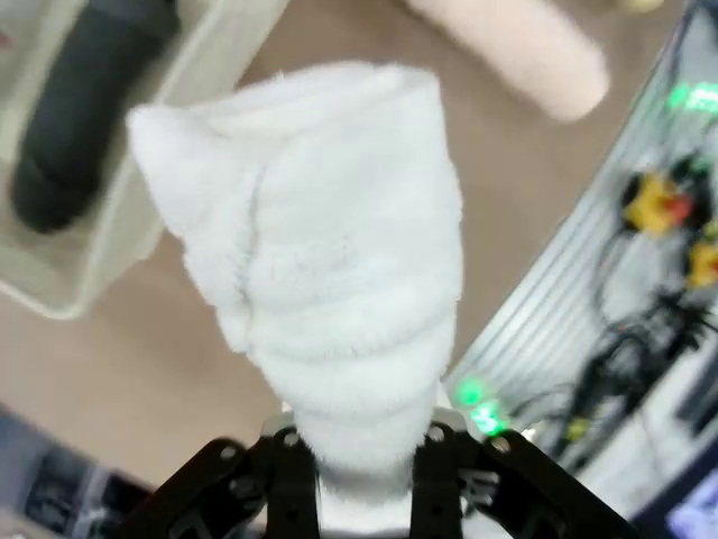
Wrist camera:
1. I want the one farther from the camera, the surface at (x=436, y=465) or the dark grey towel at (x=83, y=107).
the dark grey towel at (x=83, y=107)
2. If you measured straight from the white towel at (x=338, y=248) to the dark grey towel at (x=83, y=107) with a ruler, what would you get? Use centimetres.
26.2 centimetres
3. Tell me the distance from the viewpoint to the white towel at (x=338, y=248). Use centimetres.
7.6 centimetres
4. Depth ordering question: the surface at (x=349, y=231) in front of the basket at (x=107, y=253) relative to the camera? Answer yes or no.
yes
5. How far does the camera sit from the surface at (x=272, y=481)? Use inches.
3.7 inches
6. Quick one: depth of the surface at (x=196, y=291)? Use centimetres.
35.5 centimetres
